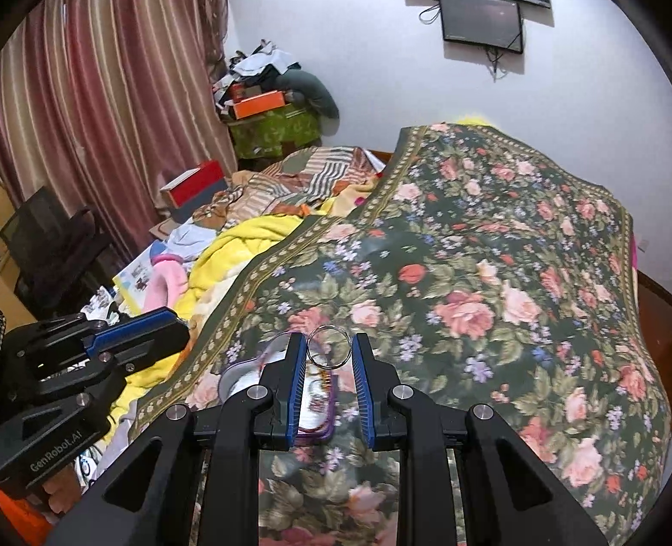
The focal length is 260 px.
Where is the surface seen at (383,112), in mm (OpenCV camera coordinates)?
(291, -959, 1361)

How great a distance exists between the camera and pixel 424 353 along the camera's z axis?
0.239 meters

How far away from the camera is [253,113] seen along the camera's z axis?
123.7cm

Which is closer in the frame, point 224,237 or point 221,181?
point 224,237

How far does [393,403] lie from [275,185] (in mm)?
899

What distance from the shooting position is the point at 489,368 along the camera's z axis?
0.670 ft

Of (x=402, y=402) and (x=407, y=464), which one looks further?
(x=402, y=402)

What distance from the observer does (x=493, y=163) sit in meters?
0.560

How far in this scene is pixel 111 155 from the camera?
994mm

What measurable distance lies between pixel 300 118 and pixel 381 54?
647 millimetres

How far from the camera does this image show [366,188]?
64.7cm

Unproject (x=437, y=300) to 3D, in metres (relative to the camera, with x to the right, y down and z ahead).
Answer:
(0.105, 0.029, 0.261)

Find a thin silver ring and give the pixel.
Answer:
(328,348)

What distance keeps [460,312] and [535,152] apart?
2.196 ft

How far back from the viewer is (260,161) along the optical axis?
154.7 centimetres

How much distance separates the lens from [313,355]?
229 mm

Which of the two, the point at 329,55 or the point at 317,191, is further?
the point at 329,55

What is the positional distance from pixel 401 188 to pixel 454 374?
414 millimetres
